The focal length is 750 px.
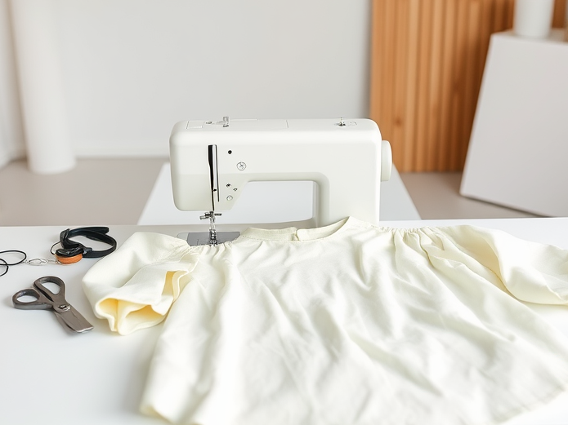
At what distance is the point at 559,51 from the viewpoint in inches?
148

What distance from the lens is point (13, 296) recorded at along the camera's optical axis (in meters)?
1.48

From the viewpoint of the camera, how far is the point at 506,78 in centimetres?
395

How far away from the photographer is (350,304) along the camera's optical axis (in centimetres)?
140

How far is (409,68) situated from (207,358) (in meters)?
3.52

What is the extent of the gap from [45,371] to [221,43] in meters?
3.67

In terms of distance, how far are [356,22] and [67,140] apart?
1967 mm

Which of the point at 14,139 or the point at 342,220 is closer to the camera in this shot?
the point at 342,220

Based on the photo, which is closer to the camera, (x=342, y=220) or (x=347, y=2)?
(x=342, y=220)

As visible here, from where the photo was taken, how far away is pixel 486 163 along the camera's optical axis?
13.5ft

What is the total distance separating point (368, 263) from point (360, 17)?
3.29m

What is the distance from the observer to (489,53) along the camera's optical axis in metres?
3.99

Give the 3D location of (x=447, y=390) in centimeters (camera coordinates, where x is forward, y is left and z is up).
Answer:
(115, -25, -27)

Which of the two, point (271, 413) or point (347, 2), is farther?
point (347, 2)

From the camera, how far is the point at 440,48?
14.4 feet

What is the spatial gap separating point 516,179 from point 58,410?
3315 mm

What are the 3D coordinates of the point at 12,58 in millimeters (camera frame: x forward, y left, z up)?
(4785, 1745, 994)

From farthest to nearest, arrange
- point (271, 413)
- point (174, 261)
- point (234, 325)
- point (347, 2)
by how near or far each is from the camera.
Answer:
point (347, 2), point (174, 261), point (234, 325), point (271, 413)

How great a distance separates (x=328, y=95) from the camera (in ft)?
15.5

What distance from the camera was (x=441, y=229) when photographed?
167cm

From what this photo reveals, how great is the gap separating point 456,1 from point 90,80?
2.32 metres

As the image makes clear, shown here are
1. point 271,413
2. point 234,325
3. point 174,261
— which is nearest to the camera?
point 271,413

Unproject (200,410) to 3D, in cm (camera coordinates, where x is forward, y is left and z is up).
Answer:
(109, 12, -29)
